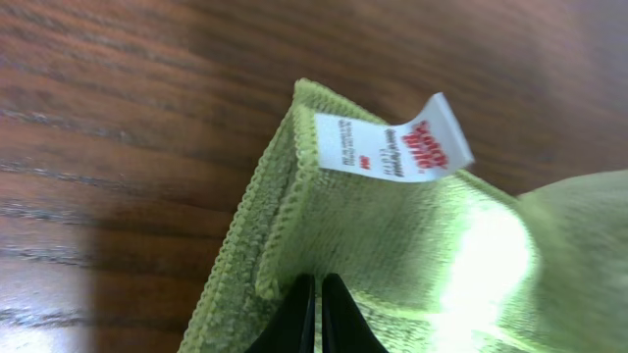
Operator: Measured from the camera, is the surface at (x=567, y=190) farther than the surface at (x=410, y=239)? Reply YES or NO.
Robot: YES
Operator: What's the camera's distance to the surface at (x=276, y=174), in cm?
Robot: 9.6
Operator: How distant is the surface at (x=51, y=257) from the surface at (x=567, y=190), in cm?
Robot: 20.4
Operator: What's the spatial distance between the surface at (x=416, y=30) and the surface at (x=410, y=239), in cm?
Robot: 8.0
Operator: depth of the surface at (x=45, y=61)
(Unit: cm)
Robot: 7.6
